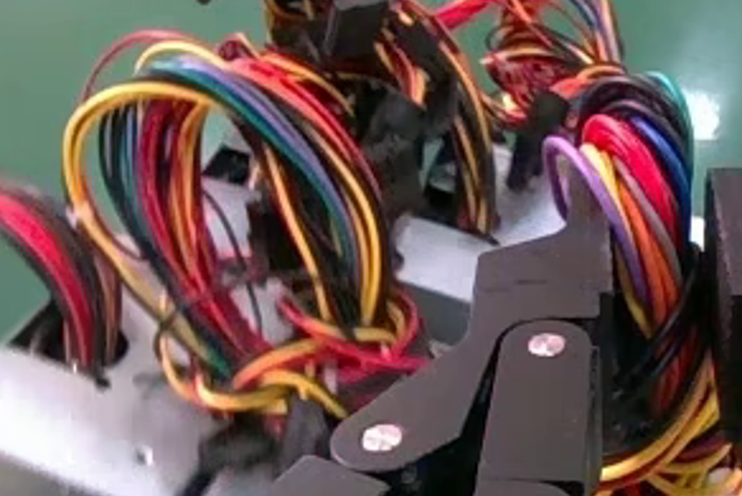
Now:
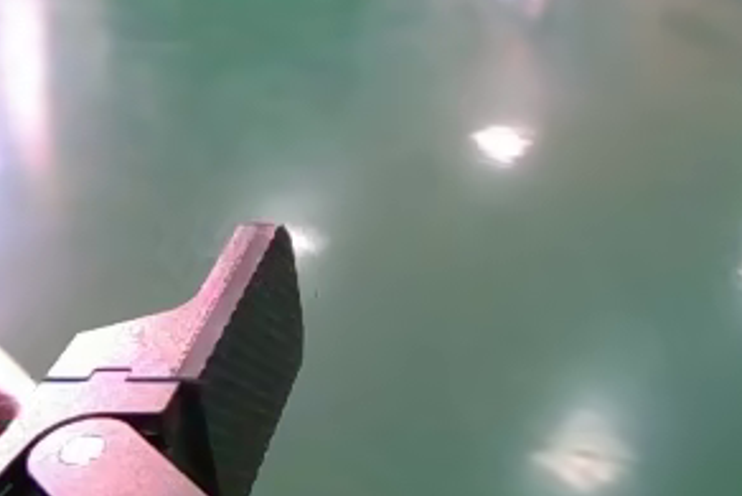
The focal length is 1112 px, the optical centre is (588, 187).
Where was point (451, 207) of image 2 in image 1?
out of view
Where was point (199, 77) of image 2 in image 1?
out of view
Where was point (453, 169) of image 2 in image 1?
out of view
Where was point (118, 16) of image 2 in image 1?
out of view
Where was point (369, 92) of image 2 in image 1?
out of view
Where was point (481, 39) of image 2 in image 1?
out of view
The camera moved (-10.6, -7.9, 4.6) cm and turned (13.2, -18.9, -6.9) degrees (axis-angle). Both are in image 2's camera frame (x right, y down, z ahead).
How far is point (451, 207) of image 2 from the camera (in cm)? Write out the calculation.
Same point in image 1: out of view, so can't triangulate
Depth ~ 201.0 cm
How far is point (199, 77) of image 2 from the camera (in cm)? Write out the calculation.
Same point in image 1: out of view, so can't triangulate
Depth ~ 226.0 cm
